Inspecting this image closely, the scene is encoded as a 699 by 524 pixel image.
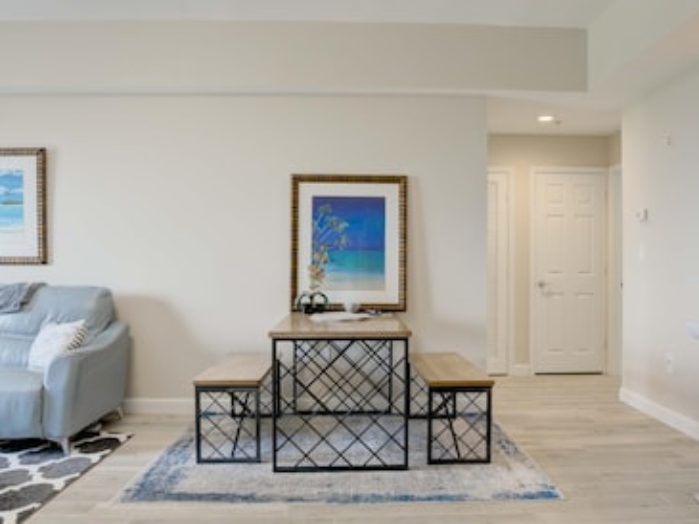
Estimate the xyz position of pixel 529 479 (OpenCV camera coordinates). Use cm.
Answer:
(95, 113, 276)

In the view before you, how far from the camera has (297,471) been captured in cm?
297

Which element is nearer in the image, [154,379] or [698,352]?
[698,352]

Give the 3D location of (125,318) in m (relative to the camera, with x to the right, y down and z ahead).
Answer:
(-1.67, 0.42, 4.15)

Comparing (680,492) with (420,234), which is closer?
(680,492)

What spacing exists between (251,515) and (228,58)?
2.98 metres

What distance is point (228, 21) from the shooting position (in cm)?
387

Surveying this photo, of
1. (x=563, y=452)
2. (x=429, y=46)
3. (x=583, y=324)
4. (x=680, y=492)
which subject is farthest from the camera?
(x=583, y=324)

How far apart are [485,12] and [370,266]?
1.95 metres

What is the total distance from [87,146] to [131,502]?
2682 millimetres

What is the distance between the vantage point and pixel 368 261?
4056 mm

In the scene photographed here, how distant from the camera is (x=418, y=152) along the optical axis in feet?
13.3

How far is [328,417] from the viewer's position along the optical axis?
391 cm

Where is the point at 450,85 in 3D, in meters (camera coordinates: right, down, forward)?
(0.74, -1.28, 3.87)

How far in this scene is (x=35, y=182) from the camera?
163 inches

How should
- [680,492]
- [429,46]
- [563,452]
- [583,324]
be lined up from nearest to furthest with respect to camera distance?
[680,492] < [563,452] < [429,46] < [583,324]

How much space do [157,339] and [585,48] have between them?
3832 mm

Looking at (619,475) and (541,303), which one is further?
(541,303)

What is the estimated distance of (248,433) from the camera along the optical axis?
364 cm

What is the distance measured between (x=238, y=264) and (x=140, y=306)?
796 millimetres

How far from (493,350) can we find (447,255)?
5.55 feet

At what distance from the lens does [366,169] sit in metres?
4.07

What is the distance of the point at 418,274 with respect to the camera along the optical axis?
406 cm
